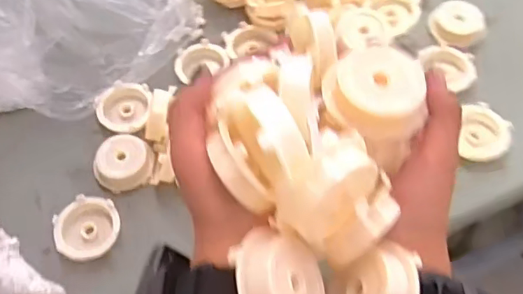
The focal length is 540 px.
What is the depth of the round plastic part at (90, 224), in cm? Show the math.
Opposite edges: (52, 229), (120, 229)
Real size ~ 6.2 cm
Size in the image = 120 - 52 = 68 px
Depth = focal length * real size / size in the image = 540 * 6.2 / 68 = 49.2 cm
